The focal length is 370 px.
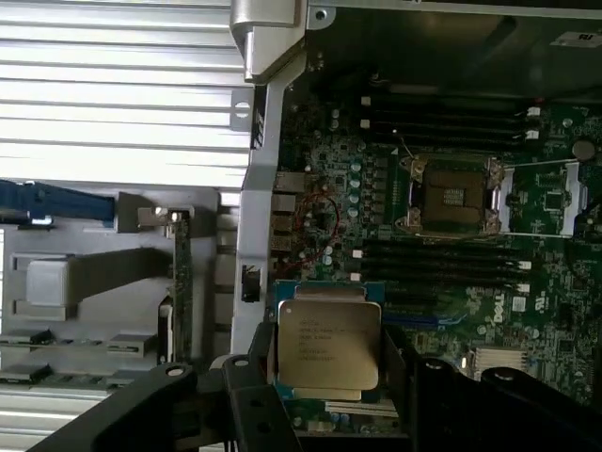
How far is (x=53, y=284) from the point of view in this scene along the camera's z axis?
0.23 metres

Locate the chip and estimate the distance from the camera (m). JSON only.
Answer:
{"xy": [328, 335], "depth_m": 0.135}

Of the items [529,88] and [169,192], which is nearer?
[529,88]

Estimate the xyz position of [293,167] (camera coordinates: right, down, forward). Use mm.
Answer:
(-6, -60, 350)

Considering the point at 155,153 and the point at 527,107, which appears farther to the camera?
the point at 155,153

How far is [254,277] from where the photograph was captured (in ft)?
0.65

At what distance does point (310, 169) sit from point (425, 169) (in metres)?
0.11

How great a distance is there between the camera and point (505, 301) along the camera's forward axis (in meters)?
0.34

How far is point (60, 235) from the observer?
0.37m

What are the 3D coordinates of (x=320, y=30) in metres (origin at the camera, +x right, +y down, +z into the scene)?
(0.011, -0.108, 0.199)

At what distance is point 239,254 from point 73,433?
0.13 meters

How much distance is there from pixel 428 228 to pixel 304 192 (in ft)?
0.39

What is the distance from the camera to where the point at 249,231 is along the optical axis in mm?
197

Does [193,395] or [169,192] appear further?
[169,192]

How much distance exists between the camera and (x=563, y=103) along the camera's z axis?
337 millimetres

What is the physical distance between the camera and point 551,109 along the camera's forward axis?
34.1 centimetres

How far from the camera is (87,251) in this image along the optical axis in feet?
1.20

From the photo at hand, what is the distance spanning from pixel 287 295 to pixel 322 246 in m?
0.21
